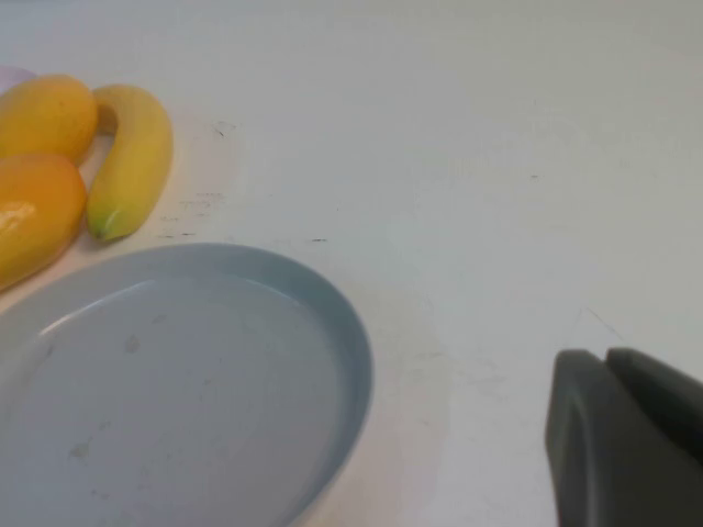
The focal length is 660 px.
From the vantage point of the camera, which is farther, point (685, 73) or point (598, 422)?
point (685, 73)

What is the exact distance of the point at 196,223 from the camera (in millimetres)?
369

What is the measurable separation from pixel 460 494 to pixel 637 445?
0.531 ft

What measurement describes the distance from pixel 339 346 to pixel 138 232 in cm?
14.7

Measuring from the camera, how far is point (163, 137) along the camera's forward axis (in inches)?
15.84

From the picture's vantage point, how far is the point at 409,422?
260mm

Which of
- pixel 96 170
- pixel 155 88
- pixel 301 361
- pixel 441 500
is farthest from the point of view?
pixel 155 88

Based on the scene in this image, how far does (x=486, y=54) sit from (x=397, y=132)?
0.13 m

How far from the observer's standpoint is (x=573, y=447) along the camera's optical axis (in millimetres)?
84

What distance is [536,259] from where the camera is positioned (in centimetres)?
32.8

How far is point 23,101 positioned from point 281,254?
0.605 ft

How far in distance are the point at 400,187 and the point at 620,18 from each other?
0.30m

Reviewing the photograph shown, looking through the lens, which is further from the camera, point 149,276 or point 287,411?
point 149,276

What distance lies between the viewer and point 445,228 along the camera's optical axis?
352 millimetres

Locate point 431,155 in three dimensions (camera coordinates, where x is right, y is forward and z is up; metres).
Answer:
(0.050, 0.408, 0.075)

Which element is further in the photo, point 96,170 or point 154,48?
point 154,48

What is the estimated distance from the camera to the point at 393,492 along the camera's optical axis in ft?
0.78

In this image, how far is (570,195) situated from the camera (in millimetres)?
366

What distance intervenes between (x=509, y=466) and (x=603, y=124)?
26.2 cm

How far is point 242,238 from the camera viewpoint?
0.36 meters

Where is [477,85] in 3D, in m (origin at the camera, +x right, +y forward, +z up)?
(0.090, 0.473, 0.136)

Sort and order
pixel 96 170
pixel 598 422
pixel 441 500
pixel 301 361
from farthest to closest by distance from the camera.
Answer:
pixel 96 170 > pixel 301 361 > pixel 441 500 > pixel 598 422

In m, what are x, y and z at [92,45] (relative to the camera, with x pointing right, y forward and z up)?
(-0.219, 0.575, 0.199)
